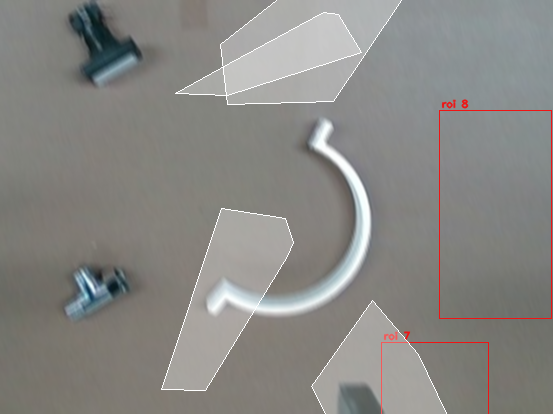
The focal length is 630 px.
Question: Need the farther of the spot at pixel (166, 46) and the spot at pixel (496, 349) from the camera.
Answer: spot at pixel (496, 349)

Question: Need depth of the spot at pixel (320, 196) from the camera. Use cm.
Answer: 56.9

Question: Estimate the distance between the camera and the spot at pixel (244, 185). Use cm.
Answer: 55.9

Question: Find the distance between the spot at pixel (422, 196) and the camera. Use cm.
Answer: 58.1

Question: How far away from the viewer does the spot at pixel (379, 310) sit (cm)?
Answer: 59.4

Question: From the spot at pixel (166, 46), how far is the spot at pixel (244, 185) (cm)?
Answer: 13.8

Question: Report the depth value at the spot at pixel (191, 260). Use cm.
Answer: 56.4

